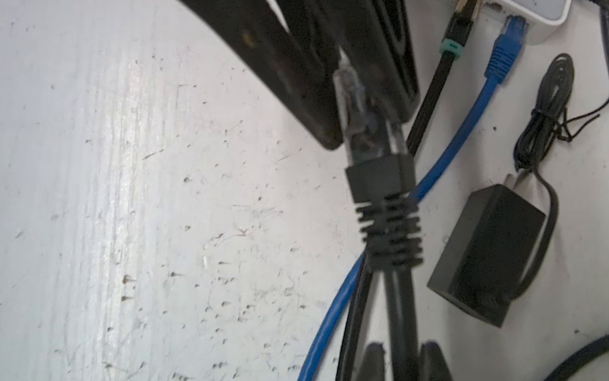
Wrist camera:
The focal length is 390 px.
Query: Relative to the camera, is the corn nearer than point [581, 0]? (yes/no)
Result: I can't tell, because I don't see any corn.
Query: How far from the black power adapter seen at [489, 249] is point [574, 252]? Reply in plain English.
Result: Just about 0.073 m.
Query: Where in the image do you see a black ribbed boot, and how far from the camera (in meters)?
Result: [386, 210], 0.079 m
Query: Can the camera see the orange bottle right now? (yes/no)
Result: no
